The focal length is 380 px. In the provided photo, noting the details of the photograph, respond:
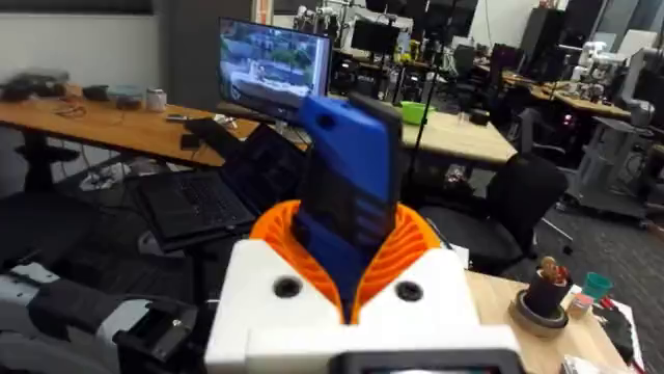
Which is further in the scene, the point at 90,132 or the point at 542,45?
the point at 542,45

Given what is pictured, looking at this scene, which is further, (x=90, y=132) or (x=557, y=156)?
(x=557, y=156)

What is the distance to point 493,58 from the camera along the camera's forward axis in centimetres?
565.0

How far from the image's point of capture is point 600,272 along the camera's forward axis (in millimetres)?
2499

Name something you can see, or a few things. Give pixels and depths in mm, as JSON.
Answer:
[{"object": "laptop", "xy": [208, 203], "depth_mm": 952}]

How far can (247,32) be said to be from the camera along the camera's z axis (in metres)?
1.45

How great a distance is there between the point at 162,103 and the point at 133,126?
252 mm

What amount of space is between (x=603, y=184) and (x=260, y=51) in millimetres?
3485

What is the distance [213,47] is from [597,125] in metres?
3.49

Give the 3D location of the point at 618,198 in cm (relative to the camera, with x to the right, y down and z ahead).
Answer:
(258.8, 16.5, 347.5)

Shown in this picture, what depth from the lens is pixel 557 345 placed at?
0.75m

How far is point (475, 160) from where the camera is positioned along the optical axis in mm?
2093

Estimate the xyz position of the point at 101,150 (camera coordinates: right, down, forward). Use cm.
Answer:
(-150.9, -19.8, 242.8)

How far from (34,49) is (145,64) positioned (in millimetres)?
843

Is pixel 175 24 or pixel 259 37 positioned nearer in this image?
pixel 259 37

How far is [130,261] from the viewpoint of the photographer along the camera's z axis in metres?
1.81

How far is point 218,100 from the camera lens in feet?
9.02

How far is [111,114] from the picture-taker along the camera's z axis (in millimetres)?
1609
